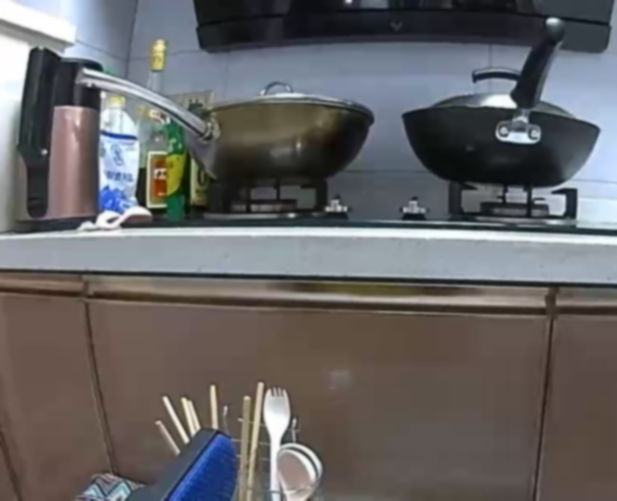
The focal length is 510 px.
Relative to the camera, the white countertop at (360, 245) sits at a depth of 51.2 centimeters.
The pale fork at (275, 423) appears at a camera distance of 49.0 centimeters.
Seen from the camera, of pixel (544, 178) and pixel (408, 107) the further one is pixel (408, 107).
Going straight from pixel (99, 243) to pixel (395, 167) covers 66.6 centimeters.
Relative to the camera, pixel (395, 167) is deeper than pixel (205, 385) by 47.6 centimeters.
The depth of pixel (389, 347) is 52.6 centimeters.
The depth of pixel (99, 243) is 59.5 centimeters.
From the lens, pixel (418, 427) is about 53.1 centimeters away.
